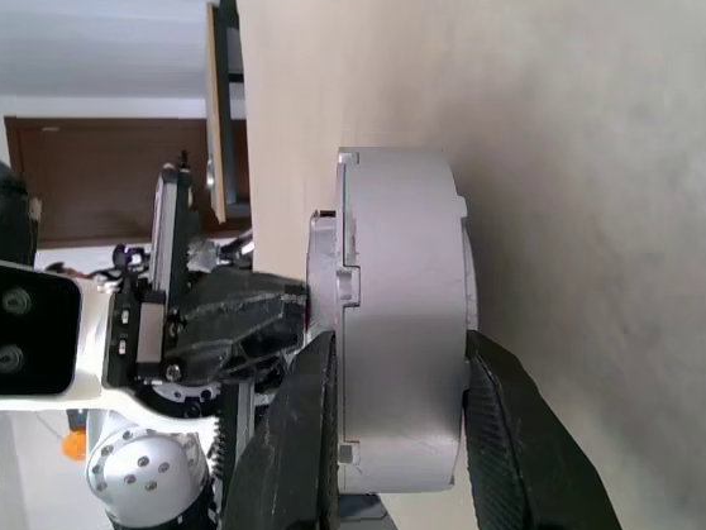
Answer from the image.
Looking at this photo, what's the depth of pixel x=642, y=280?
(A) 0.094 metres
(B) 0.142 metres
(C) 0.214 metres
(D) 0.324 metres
A
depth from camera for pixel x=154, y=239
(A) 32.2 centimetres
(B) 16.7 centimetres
B
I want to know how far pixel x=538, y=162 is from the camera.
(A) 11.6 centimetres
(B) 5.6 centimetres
A
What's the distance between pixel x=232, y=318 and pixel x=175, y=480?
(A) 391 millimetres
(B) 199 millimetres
B
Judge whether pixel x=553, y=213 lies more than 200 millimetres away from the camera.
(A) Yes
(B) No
B
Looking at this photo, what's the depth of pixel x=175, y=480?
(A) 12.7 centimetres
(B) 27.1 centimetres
B
